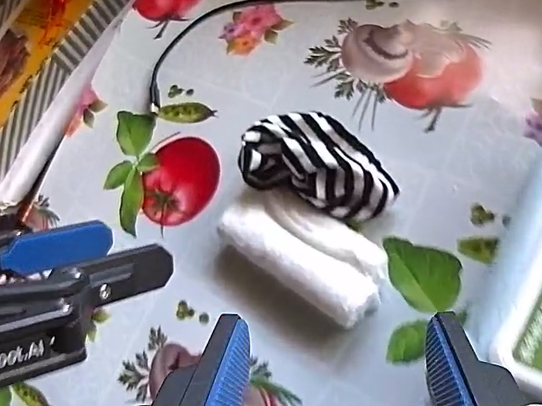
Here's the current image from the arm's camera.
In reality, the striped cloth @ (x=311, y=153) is 4.9 centimetres wide.
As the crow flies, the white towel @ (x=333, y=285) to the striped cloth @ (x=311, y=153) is 6.9 centimetres.
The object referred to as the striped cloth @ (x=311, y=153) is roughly 9.1 centimetres long.
